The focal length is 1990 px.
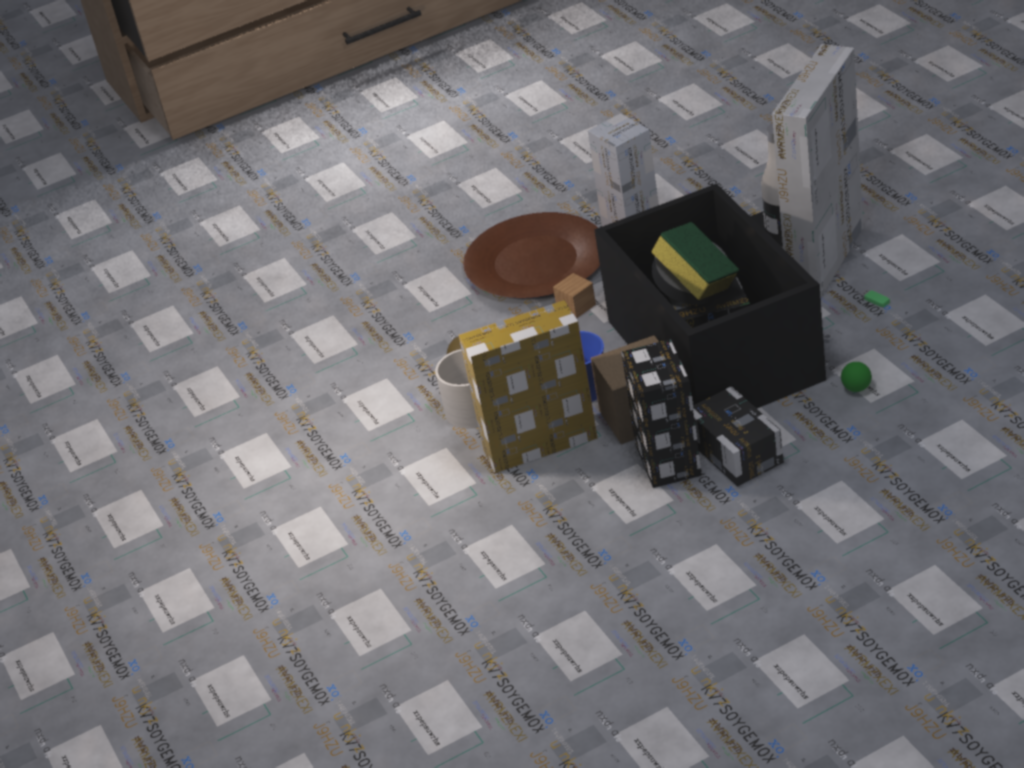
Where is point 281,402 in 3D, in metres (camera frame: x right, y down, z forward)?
(-0.343, 0.027, 2.952)

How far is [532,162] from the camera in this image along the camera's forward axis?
3355mm

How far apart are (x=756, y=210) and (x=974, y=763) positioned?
115.1 centimetres

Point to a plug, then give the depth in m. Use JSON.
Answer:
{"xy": [875, 298], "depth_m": 2.912}

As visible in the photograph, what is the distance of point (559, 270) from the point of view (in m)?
3.096

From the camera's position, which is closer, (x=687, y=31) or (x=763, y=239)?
(x=763, y=239)

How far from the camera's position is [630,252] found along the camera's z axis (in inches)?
114.60

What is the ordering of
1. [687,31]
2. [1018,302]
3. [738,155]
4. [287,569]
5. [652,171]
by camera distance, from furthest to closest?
[687,31], [738,155], [652,171], [1018,302], [287,569]

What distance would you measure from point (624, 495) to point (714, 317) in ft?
1.046

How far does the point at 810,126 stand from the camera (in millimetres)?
2767

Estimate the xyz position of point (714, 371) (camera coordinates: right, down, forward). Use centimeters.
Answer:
(27.6, -1.7, 270.5)

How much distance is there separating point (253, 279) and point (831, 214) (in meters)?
0.938

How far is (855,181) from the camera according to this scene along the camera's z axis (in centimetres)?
298.8

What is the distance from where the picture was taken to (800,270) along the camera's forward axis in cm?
272.4

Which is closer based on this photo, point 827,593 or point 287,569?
point 827,593

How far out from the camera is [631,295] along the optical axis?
2.824 metres

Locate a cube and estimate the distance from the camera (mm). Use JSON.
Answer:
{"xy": [576, 294], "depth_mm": 2977}

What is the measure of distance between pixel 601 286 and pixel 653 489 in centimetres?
47.7

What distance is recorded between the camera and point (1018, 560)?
2.476 m
